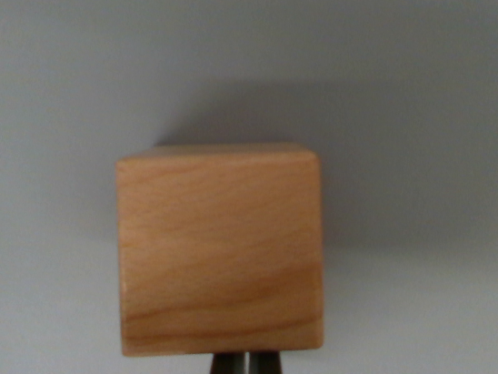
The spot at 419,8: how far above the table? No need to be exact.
It's 0 centimeters up.

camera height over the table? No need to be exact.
The camera is at 16 centimeters.

